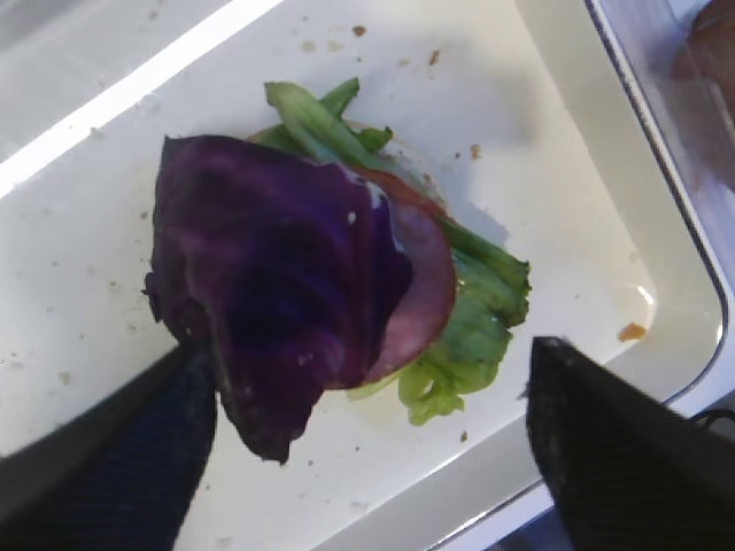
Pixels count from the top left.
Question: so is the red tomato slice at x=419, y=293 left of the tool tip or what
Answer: no

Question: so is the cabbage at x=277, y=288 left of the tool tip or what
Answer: yes

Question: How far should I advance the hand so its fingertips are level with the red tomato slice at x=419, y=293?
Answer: 3.4 cm

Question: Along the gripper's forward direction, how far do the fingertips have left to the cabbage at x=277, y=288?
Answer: 2.6 cm

